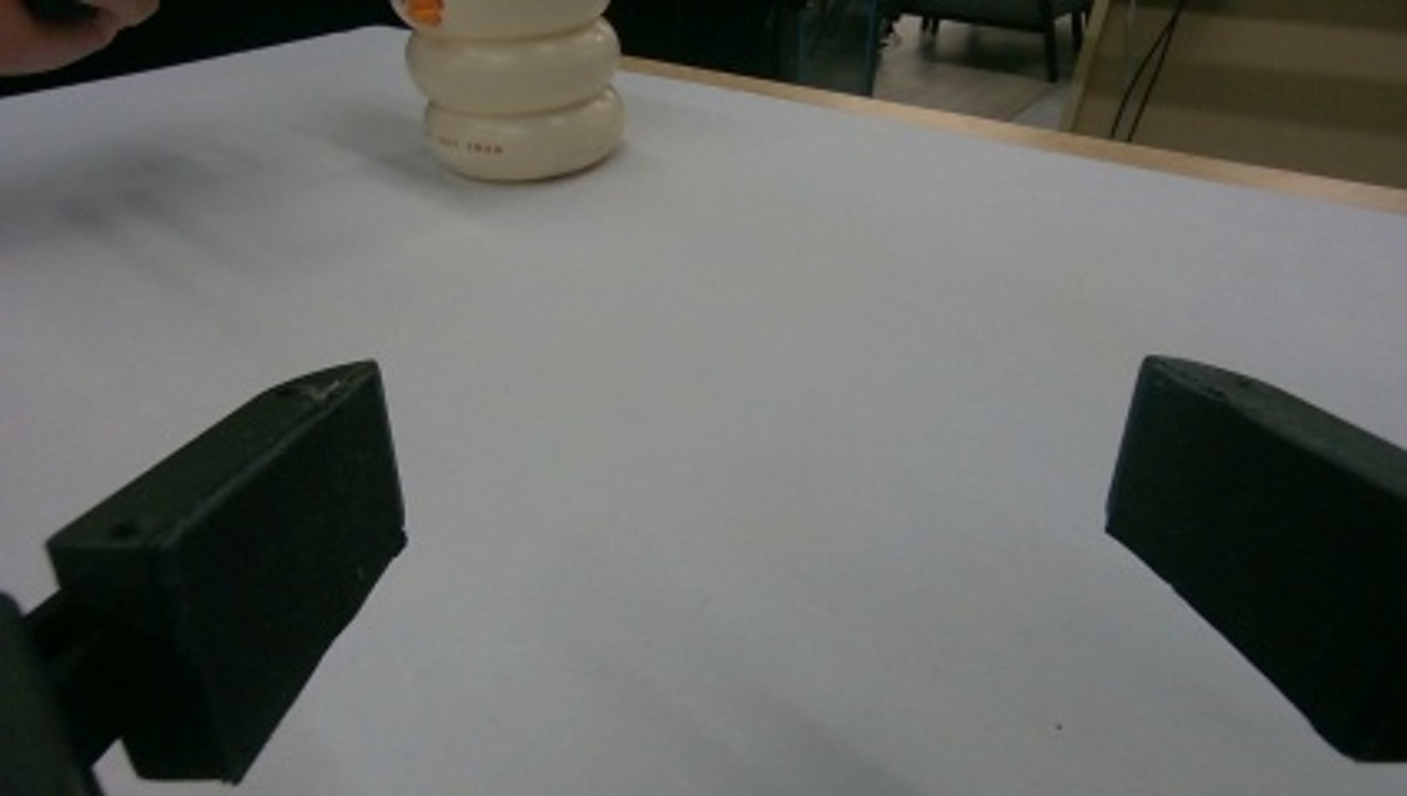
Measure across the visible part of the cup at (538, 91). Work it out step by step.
Actual size: about 9.2 cm
Edge pixels: (423, 91), (615, 91)
Size in the image = 615 - 423 = 192 px
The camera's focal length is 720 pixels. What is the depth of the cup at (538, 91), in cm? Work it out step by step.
Distance = focal length * actual size / size in the image = 720 * 9.2 / 192 = 34.5 cm
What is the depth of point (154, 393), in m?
0.227
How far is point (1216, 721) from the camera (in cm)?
13.6
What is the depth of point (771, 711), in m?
0.141
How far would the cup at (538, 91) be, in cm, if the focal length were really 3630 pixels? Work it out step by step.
Distance = focal length * actual size / size in the image = 3630 * 9.2 / 192 = 173.9 cm
